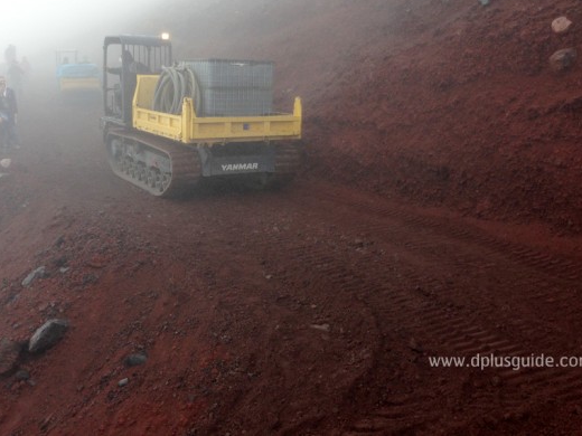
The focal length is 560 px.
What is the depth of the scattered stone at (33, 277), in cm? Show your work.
Edges: (21, 283), (45, 267)
Actual span ≈ 34.7 cm
Span in pixels = sqrt((45 - 21)^2 + (283 - 267)^2) = 29 px
Depth = focal length * actual span / span in pixels = 560 * 34.7 / 29 = 670.1 cm
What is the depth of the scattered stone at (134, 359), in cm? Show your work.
Edges: (124, 362), (146, 357)
Actual span ≈ 19.4 cm
Span in pixels = sqrt((146 - 124)^2 + (362 - 357)^2) = 23 px
Depth = focal length * actual span / span in pixels = 560 * 19.4 / 23 = 472.3 cm
